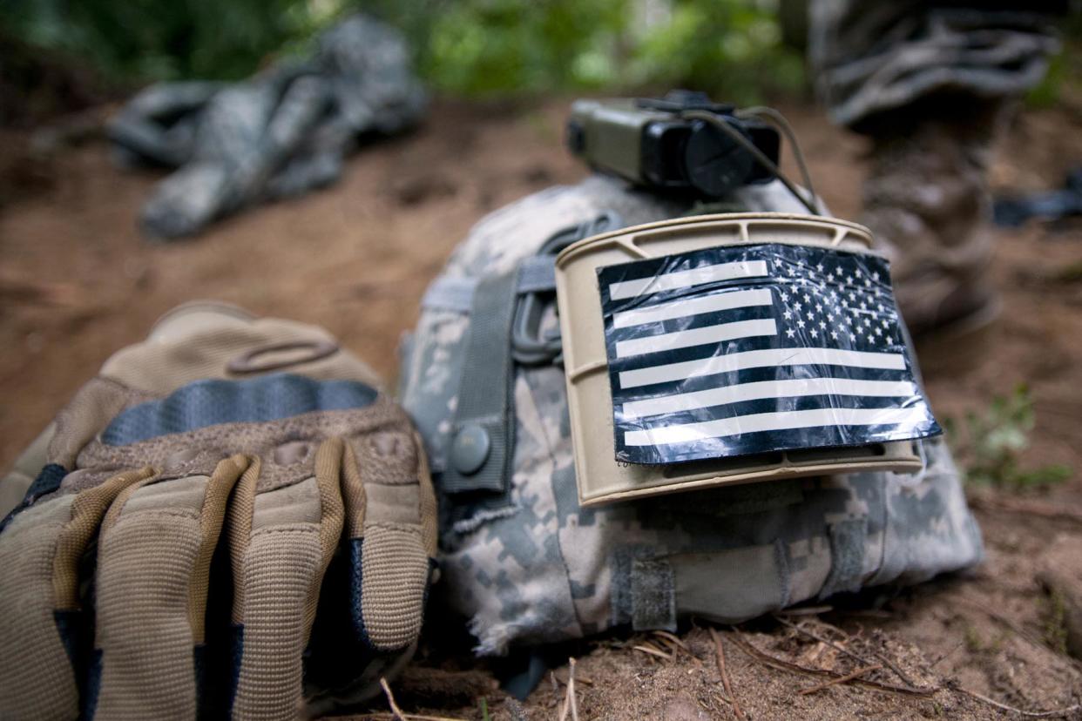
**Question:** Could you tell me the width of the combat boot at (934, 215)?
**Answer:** I'd put it at 9 cm.

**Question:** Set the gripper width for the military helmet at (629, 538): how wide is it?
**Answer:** Around 23 cm across.

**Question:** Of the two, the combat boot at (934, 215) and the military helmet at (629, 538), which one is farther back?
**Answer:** The combat boot lies farther out.

